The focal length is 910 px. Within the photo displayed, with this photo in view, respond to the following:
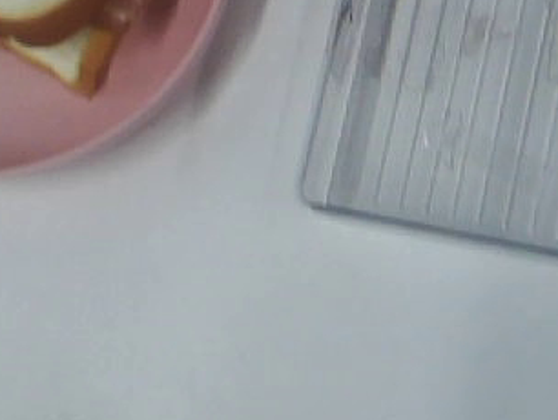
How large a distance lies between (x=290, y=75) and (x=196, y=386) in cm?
13.6

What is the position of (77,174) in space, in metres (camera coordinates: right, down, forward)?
(-0.085, -0.015, 0.395)

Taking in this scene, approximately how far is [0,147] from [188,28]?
0.092 meters

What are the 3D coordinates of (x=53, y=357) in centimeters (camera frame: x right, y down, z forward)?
(-9.2, 6.1, 38.2)

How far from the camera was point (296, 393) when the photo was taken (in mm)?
367

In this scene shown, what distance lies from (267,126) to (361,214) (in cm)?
5.6

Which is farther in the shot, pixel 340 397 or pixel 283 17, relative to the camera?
pixel 283 17

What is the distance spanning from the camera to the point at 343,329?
1.214ft

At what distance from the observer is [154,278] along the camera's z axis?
1.257 ft

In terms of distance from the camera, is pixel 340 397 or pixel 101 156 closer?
pixel 340 397

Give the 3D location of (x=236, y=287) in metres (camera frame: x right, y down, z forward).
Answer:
(-0.018, 0.032, 0.378)

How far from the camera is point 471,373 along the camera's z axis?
1.183 ft

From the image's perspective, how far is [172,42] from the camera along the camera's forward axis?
0.391 meters

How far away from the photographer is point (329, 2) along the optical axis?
1.301ft

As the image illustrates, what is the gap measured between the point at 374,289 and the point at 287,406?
0.195 ft

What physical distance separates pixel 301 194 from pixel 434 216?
0.185 ft

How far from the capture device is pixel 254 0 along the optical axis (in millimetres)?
401

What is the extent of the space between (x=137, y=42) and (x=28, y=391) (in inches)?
5.99

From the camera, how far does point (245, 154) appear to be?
15.30 inches

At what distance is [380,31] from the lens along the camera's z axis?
1.283ft

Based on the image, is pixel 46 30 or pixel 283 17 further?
pixel 283 17
